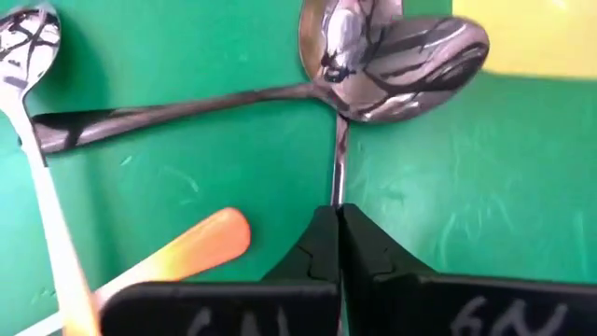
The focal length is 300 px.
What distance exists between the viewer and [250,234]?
0.102 m

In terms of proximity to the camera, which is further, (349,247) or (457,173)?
(457,173)

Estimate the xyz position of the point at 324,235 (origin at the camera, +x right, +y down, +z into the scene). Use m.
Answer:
(0.006, 0.018, 0.080)

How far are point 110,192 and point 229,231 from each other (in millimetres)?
45

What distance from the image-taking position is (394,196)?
0.102 metres

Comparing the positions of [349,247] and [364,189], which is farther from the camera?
[364,189]

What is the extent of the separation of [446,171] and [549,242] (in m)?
0.042

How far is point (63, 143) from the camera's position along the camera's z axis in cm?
10.1

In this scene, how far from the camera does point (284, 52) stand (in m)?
0.106

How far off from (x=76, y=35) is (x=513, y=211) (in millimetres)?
164

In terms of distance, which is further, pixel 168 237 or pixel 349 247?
pixel 168 237

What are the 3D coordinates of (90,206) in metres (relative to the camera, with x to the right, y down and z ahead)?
(-0.073, 0.013, 0.104)

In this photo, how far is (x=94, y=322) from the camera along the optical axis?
0.295ft

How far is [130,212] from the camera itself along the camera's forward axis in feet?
0.339

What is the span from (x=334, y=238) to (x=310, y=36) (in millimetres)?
62

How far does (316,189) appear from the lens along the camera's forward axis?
0.104 metres

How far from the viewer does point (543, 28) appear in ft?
0.336
